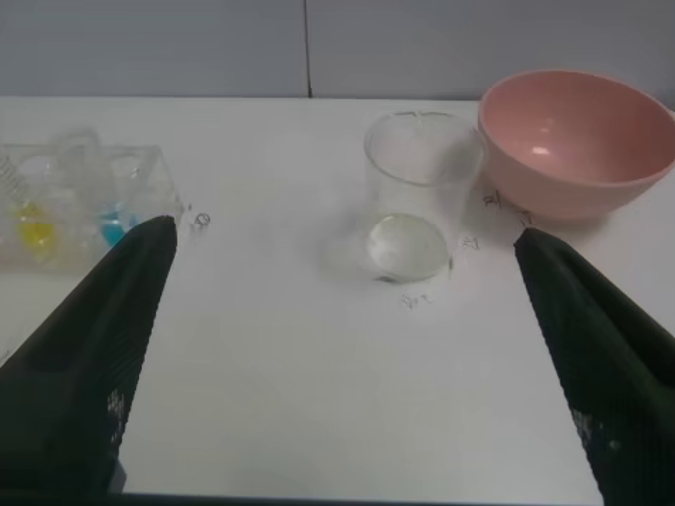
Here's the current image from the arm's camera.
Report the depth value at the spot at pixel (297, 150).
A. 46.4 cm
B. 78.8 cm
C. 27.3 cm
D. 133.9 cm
A. 46.4 cm
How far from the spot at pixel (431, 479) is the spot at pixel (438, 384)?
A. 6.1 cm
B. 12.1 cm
A. 6.1 cm
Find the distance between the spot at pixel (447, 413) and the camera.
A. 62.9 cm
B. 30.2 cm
B. 30.2 cm
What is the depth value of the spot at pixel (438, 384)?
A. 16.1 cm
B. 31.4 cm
B. 31.4 cm
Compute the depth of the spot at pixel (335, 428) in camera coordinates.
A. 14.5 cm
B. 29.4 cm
B. 29.4 cm
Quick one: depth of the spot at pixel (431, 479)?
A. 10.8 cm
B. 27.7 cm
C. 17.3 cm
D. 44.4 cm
B. 27.7 cm
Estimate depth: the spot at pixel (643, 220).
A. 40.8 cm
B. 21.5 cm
A. 40.8 cm
